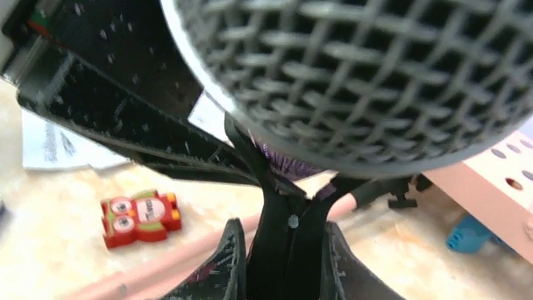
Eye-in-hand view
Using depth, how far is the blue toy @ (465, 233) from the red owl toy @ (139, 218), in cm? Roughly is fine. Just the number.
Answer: 33
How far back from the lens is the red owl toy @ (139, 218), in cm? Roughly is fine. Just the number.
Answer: 36
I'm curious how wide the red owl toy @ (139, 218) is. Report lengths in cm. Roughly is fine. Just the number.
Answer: 7
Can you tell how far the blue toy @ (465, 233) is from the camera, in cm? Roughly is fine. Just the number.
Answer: 39
